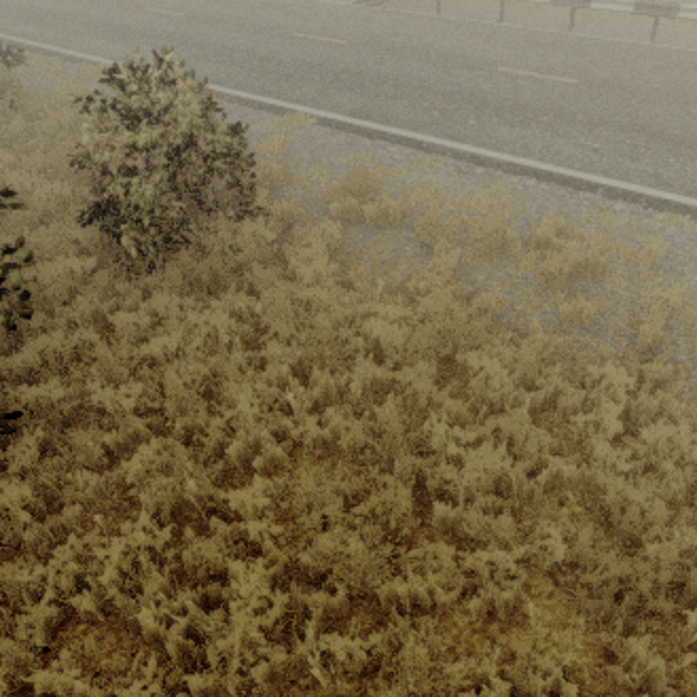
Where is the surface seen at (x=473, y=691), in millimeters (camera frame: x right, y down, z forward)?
(859, 2368, 4520)

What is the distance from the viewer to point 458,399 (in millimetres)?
6848

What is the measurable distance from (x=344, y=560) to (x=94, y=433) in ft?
10.2

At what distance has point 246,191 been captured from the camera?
401 inches

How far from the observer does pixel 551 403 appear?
716 cm

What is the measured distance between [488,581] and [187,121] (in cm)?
648

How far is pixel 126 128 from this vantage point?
926 cm

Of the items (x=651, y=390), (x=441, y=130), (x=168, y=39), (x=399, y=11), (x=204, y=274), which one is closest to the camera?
(x=651, y=390)

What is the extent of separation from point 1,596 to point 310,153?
9009 millimetres

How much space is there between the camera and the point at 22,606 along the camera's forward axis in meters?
5.34

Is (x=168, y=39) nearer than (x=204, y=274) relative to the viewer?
No

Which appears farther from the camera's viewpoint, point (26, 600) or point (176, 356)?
point (176, 356)

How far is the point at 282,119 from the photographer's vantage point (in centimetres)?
1315

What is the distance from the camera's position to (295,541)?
5.95 metres

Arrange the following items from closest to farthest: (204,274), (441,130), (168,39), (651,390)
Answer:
(651,390), (204,274), (441,130), (168,39)

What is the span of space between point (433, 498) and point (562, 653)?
5.53 ft

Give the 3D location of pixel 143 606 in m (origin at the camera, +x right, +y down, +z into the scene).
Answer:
(-1.58, 2.00, 5.14)

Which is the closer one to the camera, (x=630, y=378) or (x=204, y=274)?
(x=630, y=378)

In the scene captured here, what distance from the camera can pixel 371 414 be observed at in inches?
277

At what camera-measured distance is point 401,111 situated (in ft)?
42.9

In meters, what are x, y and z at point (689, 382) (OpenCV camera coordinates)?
(3.61, 0.38, 7.12)

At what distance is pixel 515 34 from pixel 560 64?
8.82 ft

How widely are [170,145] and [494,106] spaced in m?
6.81
